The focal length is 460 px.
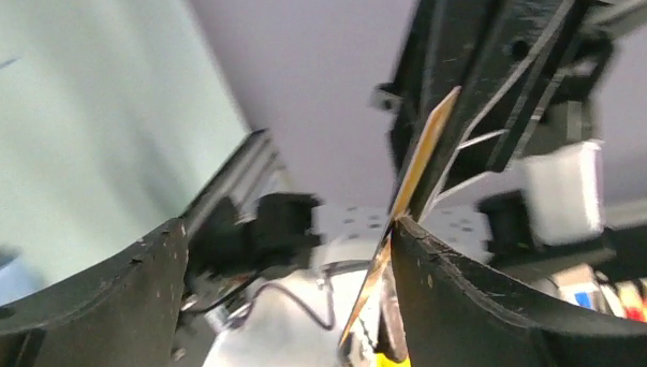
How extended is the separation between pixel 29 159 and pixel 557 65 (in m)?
0.39

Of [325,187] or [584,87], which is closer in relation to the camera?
[584,87]

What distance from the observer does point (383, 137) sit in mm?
796

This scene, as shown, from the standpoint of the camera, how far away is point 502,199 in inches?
21.10

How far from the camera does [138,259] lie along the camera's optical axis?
104 millimetres

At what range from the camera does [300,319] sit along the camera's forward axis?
773 mm

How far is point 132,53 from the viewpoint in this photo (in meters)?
0.53

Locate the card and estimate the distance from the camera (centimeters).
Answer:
(421, 155), 16.6 centimeters

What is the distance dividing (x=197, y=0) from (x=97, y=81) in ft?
1.07

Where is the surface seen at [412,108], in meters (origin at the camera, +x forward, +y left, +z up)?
(0.221, -0.042, 0.036)

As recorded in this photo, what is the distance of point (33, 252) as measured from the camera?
1.164ft

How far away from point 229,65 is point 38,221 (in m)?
0.48

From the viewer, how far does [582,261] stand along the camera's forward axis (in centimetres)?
47.3

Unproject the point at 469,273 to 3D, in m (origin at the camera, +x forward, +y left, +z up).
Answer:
(0.100, -0.031, -0.019)

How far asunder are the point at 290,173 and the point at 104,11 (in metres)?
0.44

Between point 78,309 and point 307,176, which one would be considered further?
point 307,176

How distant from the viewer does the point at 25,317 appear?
6.9cm

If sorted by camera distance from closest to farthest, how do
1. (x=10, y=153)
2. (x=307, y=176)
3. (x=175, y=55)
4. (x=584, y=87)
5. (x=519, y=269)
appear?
(x=584, y=87) → (x=10, y=153) → (x=519, y=269) → (x=175, y=55) → (x=307, y=176)
